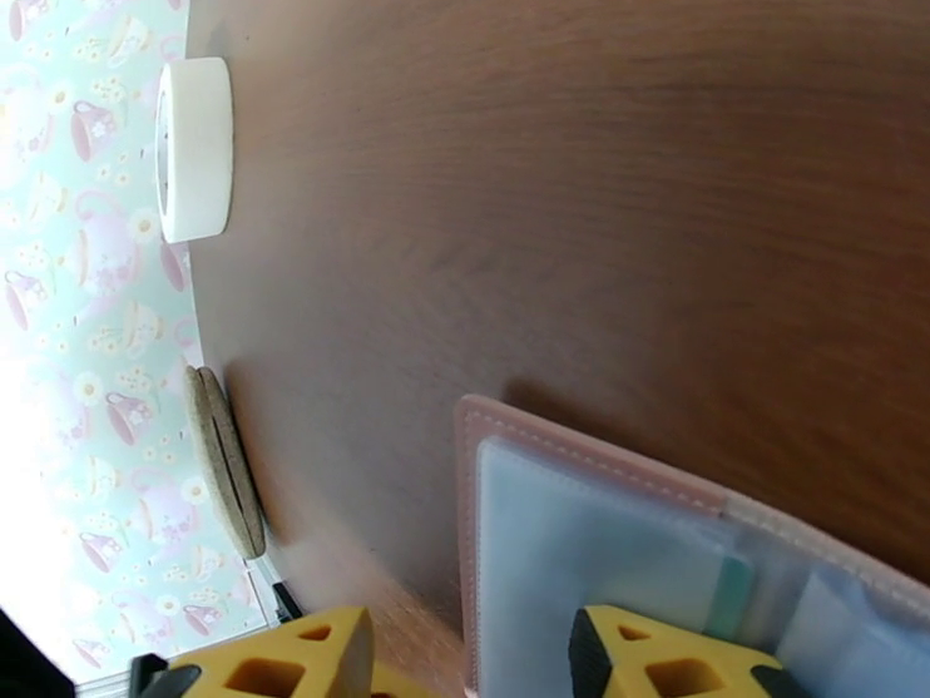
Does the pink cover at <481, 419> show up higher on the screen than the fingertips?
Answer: yes
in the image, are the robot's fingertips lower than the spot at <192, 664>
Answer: no
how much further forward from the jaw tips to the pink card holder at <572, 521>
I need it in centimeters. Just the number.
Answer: 1.5
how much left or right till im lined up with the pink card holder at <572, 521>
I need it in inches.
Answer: 0.5 to the right
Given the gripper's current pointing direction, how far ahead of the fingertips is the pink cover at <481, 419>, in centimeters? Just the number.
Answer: 3.9
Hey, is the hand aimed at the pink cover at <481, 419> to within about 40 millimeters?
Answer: yes
